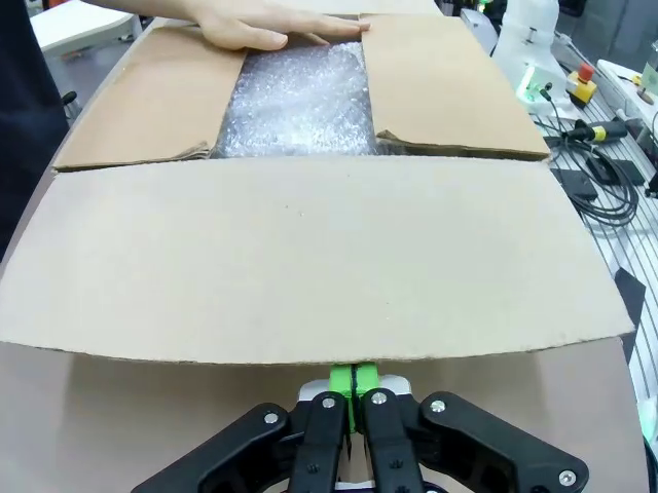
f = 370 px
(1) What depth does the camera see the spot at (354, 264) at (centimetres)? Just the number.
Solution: 16.2
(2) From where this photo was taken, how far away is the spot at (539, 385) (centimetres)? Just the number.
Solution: 22.9
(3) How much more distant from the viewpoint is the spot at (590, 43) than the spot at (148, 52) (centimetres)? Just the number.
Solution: 223.7
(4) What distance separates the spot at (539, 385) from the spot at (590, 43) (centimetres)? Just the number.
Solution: 396.0
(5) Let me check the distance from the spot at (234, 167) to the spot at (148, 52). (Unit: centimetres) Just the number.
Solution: 22.4
